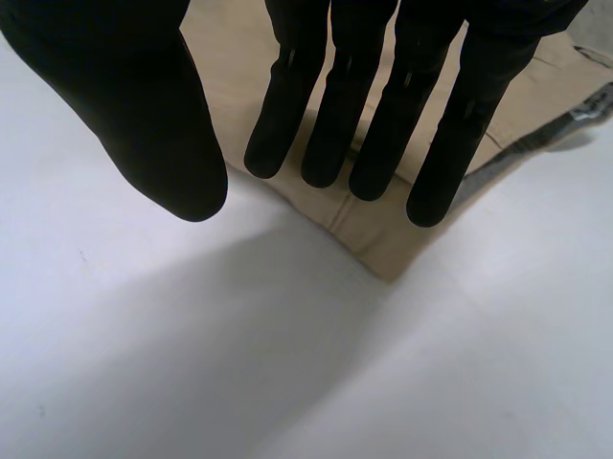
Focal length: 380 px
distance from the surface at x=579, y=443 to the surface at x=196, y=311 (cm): 19.4
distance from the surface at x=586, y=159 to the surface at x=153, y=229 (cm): 37.2
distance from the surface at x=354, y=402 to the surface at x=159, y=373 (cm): 8.4
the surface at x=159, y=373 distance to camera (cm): 15.5
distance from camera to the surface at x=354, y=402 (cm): 16.5
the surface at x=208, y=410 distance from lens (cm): 15.2
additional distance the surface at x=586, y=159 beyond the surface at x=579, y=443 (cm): 16.0
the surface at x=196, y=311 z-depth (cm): 17.1
